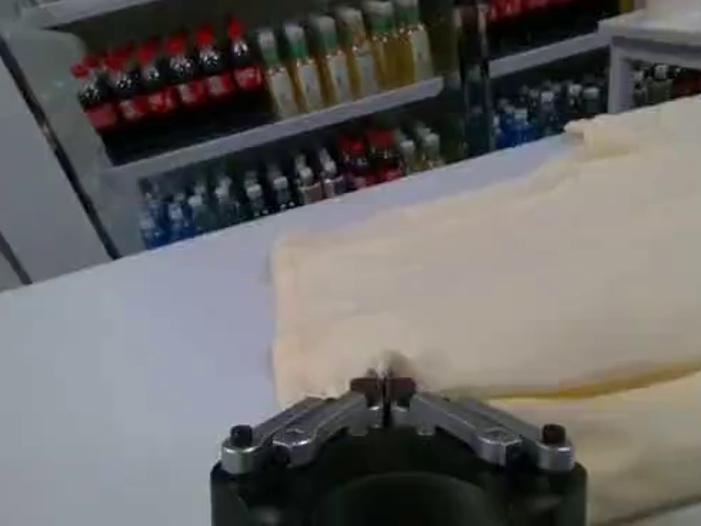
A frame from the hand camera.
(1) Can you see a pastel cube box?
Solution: no
(2) Does the spot at pixel 411,163 sit beyond the 700 mm mark from the camera?
Solution: yes
(3) Find out if the garment at 567,257 is farther than 540 mm from the camera
Solution: no
